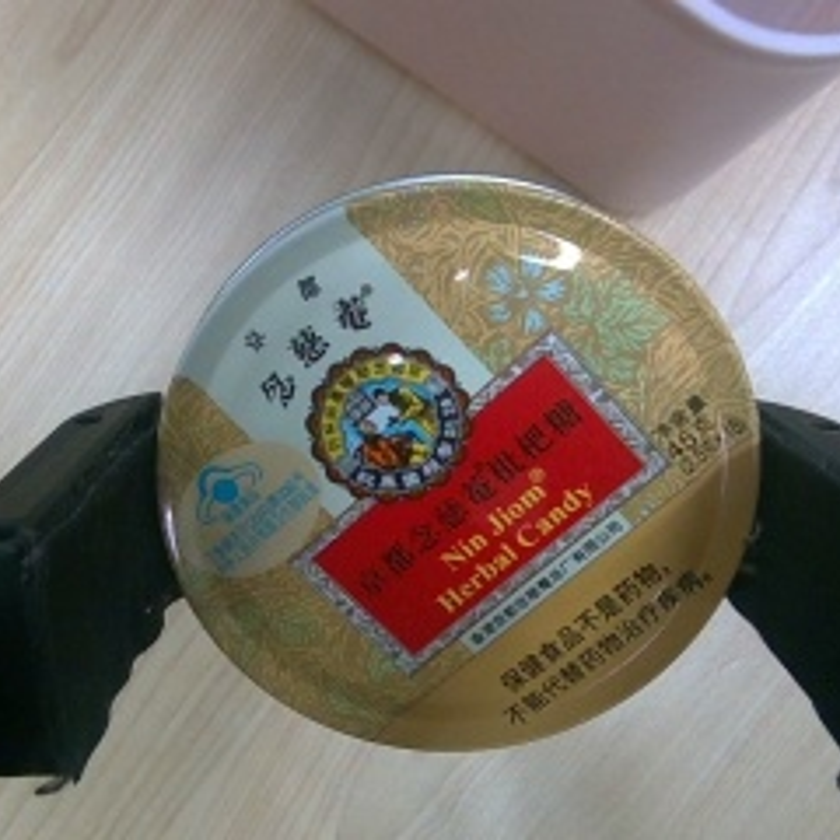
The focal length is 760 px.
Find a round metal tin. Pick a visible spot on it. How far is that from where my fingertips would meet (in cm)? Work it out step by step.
Where the fingertips would meet: at (439, 471), depth ≈ 11.4 cm
Round metal tin: at (460, 446), depth ≈ 8.2 cm
Forward = object depth - fingertip depth = 8.2 - 11.4 = -3.2 cm
Right of the fingertips ≈ 0.0 cm
Down from the fingertips ≈ -0.5 cm
Total distance = √(forward² + right² + down²) = √((-3.2)² + 0.0² + (-0.5)²) = 3.2 cm
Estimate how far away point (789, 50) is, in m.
0.105
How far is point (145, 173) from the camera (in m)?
0.248
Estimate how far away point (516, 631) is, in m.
0.087
